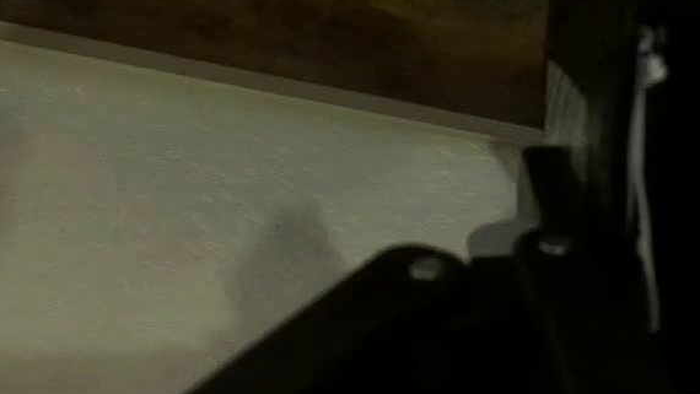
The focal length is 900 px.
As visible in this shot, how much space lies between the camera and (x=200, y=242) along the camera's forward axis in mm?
493

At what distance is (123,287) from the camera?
460 mm

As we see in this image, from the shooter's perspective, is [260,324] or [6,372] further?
[260,324]

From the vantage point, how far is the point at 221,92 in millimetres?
622

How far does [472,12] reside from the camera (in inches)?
21.47

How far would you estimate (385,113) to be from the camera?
1.986 ft

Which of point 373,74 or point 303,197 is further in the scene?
point 373,74

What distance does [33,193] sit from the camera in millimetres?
517

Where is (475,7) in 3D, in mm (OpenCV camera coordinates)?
(77, -117, 544)

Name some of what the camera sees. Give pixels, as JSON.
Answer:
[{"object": "wallet", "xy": [593, 74]}]

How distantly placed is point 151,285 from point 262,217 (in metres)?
0.08

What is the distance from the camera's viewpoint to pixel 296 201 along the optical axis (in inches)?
20.77

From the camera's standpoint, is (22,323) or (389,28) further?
(389,28)

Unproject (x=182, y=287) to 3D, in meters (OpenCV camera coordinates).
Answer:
(-0.081, 0.044, 0.463)

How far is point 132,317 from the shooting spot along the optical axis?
44.3 cm

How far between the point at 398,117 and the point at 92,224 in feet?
0.69

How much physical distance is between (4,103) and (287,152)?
0.18 metres

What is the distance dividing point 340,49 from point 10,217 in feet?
0.71
